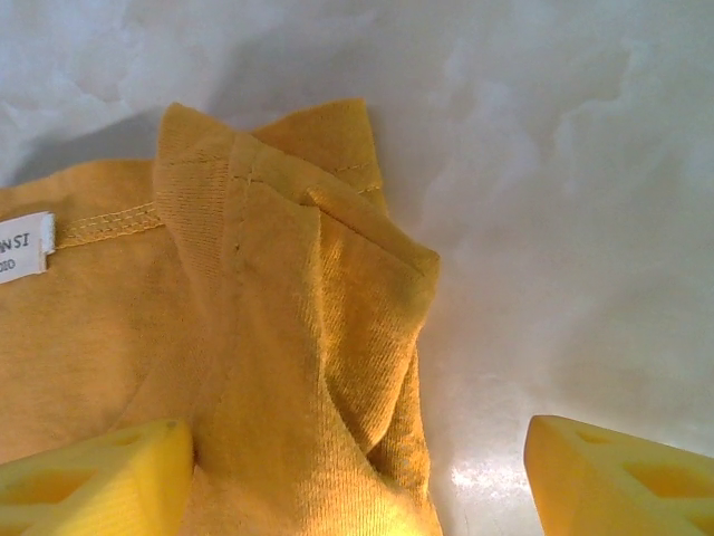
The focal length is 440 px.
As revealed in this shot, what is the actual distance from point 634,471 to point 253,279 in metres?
0.075

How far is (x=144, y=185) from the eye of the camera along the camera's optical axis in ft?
0.369

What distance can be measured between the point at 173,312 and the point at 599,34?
0.114 metres

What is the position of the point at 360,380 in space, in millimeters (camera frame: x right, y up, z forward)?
(1, -21, 88)

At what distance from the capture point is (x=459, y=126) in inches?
3.96

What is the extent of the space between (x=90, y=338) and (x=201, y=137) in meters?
0.063

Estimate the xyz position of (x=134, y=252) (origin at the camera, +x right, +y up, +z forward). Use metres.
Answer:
(-0.058, 0.005, 0.113)

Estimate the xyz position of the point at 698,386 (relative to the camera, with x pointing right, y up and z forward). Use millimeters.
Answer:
(73, -24, 93)

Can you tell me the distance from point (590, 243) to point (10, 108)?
18.7 centimetres

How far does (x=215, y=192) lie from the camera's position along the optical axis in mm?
93

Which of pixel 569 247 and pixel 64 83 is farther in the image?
pixel 64 83

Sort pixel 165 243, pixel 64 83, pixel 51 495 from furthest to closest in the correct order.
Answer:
pixel 64 83 > pixel 165 243 > pixel 51 495

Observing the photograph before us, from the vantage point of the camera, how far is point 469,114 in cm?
9.9

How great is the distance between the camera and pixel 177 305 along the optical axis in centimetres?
11.0

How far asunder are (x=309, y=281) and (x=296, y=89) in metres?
0.056

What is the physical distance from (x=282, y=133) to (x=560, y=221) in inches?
2.64

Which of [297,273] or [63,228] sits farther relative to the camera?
[63,228]

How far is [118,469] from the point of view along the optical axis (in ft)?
0.225

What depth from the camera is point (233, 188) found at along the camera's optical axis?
0.299 ft

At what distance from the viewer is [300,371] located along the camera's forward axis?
8.5 centimetres

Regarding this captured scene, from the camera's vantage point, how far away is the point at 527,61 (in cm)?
9.3

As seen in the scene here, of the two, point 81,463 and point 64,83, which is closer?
point 81,463

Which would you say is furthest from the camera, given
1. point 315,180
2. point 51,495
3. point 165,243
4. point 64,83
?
point 64,83
